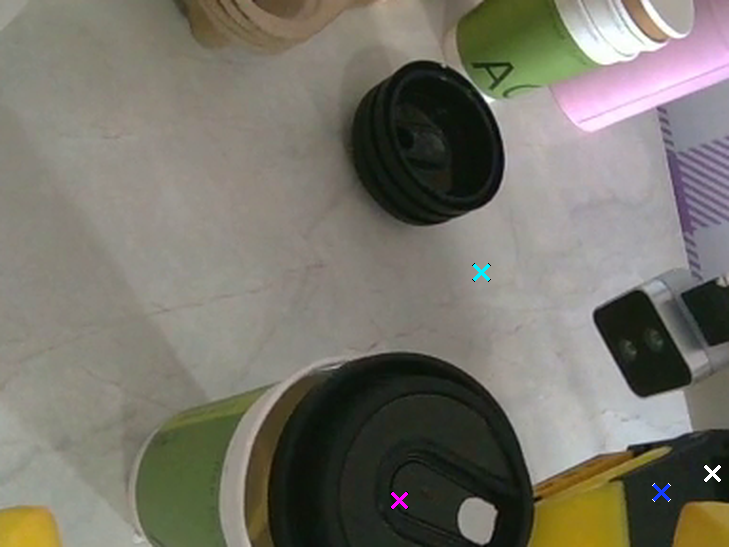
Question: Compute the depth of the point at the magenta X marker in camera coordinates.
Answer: 0.214 meters.

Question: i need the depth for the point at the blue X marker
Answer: 0.235 meters.

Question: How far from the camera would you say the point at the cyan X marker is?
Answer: 0.494 meters.

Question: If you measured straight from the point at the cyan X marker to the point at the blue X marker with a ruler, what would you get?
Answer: 0.268 meters.

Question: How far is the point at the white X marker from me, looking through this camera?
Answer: 0.246 meters.

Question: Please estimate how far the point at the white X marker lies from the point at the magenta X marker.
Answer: 0.109 meters.

